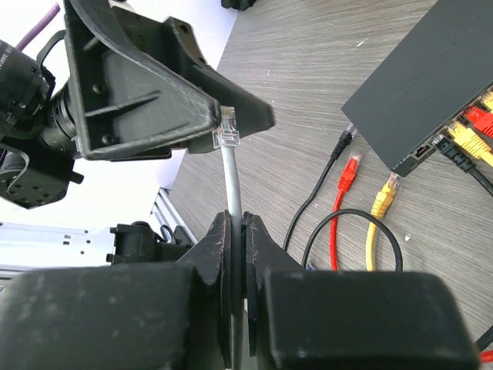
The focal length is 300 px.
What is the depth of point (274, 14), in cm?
55.5
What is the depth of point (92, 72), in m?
0.17
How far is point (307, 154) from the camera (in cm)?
38.8
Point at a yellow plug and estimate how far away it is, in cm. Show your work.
Position in the image: (464, 136)
Edges: (466, 151), (478, 136)
Apparent size = √((478 - 466)² + (151 - 136)²) = 19 px
True size ≈ 1.3 cm
Depth = focal length × true size / apparent size = 300 × 1.3 / 19 = 20.5 cm
